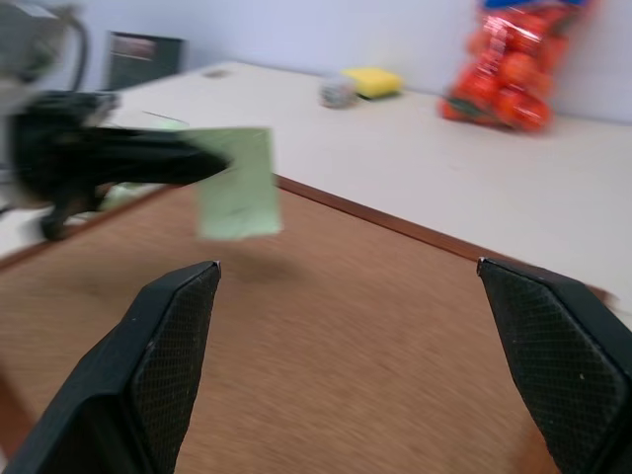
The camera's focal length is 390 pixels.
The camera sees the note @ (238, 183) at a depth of 25 centimeters.
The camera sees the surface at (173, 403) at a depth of 7 centimeters.
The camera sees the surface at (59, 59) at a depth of 20 centimeters.
